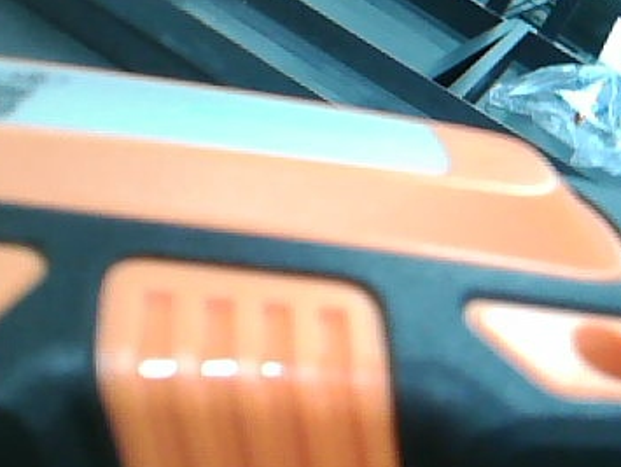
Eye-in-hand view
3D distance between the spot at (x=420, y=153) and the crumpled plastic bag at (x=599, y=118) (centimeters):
137.8
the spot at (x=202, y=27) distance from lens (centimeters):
73.7
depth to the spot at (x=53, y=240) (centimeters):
6.4
